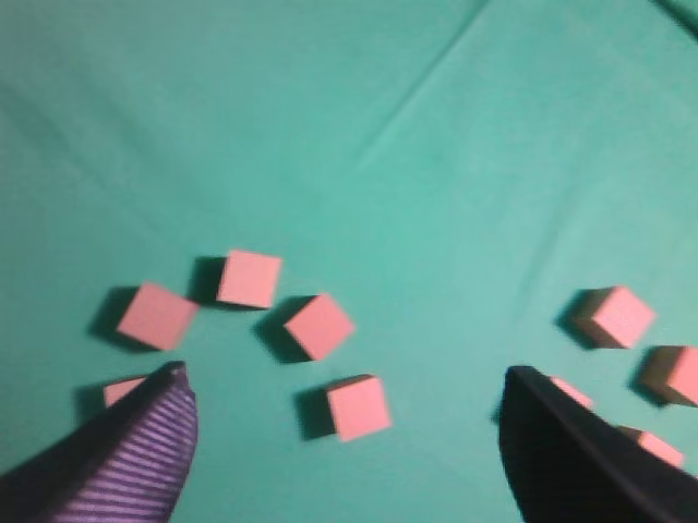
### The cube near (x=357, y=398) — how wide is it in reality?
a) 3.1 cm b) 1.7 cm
a) 3.1 cm

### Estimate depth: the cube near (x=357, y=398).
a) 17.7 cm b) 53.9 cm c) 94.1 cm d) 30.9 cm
d) 30.9 cm

